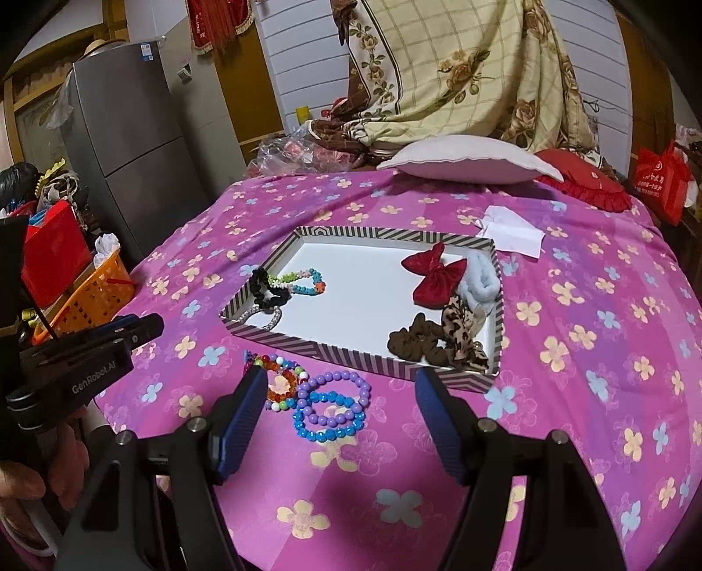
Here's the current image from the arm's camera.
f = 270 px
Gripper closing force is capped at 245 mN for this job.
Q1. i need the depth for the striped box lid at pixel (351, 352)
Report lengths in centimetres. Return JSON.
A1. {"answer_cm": 25.0}

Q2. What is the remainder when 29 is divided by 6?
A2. It is 5

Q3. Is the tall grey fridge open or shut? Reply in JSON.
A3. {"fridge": "shut"}

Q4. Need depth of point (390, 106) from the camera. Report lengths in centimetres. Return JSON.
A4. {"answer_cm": 83.6}

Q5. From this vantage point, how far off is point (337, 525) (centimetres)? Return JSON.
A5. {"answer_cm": 16.4}

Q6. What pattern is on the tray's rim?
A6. Dark and light stripes

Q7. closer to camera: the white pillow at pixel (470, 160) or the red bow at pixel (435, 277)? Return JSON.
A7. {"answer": "red bow"}

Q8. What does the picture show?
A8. A robot gripper faces a bed with a purple floral cover, where a shallow tray holds hair accessories and beaded bracelets lie beside it.

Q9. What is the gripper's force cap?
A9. The gripper's closing force is capped at 245 mN.

